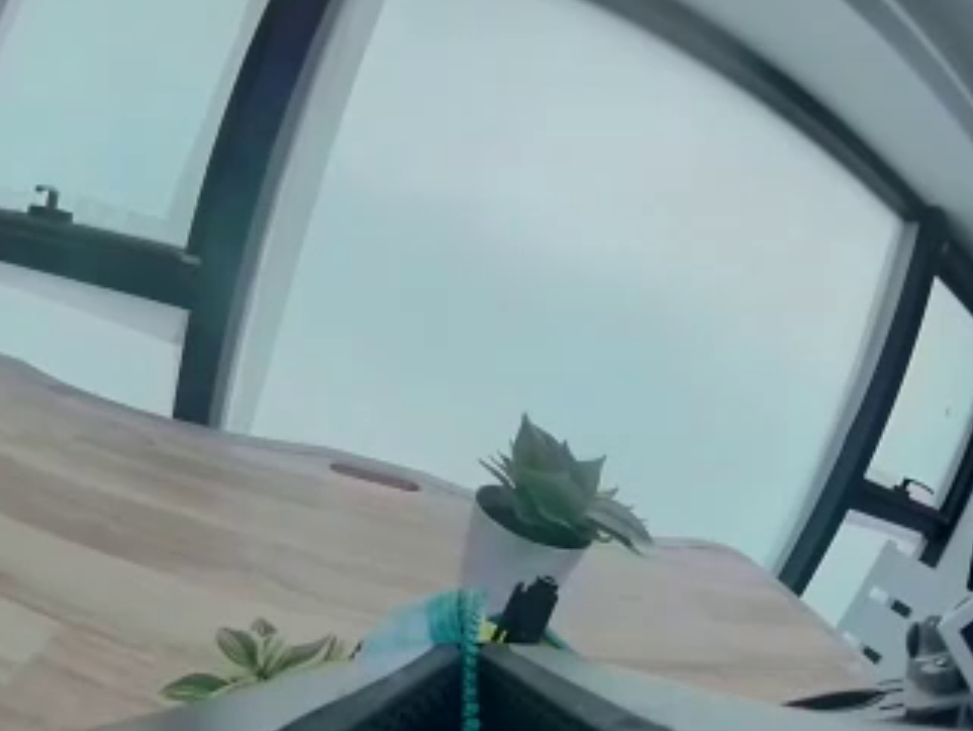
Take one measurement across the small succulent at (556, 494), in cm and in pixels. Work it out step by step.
Physical size ~ 14.6 cm
Edges: (489, 458), (644, 541)
Size in pixels = sqrt((644 - 489)**2 + (541 - 458)**2) = 176 px
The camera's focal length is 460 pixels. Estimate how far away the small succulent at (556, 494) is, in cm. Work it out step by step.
Depth = focal length * physical size / size in pixels = 460 * 14.6 / 176 = 38.2 cm
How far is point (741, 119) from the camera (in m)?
0.854
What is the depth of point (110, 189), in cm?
74.4
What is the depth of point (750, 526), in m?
1.188
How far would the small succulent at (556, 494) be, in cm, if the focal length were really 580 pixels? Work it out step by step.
Depth = focal length * physical size / size in pixels = 580 * 14.6 / 176 = 48.1 cm
